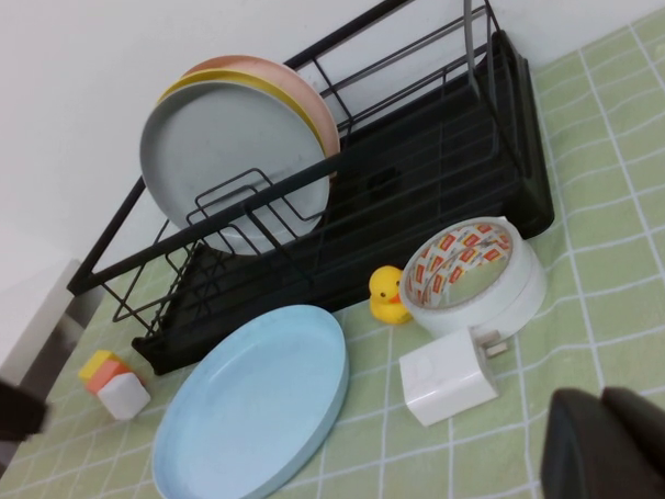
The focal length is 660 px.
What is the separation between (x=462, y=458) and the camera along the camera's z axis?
0.38 m

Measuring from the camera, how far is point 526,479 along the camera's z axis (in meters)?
0.35

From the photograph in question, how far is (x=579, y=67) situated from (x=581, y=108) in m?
0.07

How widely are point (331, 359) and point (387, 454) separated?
107 millimetres

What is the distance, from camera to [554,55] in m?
0.69

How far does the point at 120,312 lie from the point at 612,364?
0.57m

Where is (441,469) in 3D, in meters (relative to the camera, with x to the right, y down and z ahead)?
(0.063, 0.127, 0.384)

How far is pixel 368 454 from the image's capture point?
42.1cm

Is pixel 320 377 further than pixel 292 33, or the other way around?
pixel 292 33

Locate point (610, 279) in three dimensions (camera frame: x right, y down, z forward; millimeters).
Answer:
(180, 19, 435)

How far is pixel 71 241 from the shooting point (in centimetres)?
96.4

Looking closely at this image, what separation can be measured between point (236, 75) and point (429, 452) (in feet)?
1.21

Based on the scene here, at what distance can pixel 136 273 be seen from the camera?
832 mm

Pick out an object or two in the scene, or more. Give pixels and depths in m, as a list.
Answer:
- rack [420, 168]: 0.626 m
- plate [256, 420]: 0.505 m

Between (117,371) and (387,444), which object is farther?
(117,371)

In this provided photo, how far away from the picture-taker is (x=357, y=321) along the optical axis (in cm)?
51.9

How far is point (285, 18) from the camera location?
0.71 meters

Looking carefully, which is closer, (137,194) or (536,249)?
(536,249)
